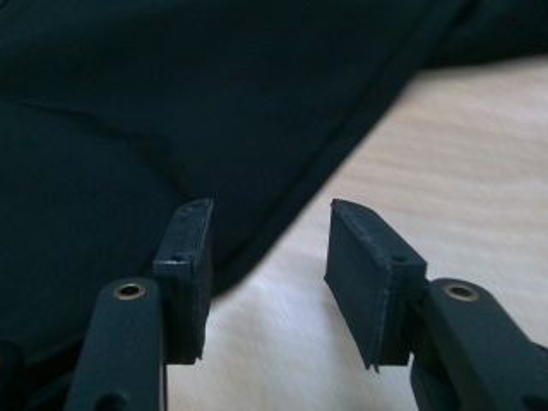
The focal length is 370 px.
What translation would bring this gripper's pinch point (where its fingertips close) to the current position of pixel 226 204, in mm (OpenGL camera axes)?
(-15, 7, -22)

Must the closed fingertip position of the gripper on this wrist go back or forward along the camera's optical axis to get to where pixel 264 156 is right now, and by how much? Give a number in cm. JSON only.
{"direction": "forward", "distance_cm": 3.5}

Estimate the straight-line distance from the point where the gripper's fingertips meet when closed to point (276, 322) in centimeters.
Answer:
3.4

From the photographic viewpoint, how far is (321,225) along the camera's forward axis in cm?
13.9

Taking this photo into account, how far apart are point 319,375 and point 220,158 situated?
3.43 inches

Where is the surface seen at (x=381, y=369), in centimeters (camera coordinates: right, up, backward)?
(3.2, -4.9, -11.5)

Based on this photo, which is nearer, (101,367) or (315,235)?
(101,367)

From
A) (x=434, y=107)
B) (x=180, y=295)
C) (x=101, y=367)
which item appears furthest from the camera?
(x=434, y=107)

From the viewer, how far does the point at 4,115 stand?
17.0cm

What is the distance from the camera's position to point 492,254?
12.8 cm

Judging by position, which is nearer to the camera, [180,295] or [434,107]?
[180,295]

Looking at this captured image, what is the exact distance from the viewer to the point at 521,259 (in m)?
0.127

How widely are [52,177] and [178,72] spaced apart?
7.5 centimetres

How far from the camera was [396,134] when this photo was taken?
15.5 cm

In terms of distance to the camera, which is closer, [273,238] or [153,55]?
[273,238]

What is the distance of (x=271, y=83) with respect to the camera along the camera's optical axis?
0.169m

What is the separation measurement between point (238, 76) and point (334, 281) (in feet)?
0.359

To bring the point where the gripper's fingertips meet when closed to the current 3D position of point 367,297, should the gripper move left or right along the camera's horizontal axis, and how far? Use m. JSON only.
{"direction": "right", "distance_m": 0.022}

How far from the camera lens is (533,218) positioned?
13.3 cm

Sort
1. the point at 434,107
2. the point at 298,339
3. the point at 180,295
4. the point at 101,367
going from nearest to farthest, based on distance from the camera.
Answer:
the point at 101,367 → the point at 180,295 → the point at 298,339 → the point at 434,107

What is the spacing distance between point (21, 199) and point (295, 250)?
11.9 cm

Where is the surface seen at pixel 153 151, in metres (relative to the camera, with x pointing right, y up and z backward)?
(-0.053, 0.024, -0.158)

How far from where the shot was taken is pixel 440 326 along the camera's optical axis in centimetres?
6.6

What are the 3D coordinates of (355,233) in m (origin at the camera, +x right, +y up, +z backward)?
(0.018, -0.006, -0.086)

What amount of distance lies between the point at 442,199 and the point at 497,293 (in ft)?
0.117

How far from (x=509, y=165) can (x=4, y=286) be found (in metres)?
0.187

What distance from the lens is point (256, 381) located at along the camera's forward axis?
0.379 feet
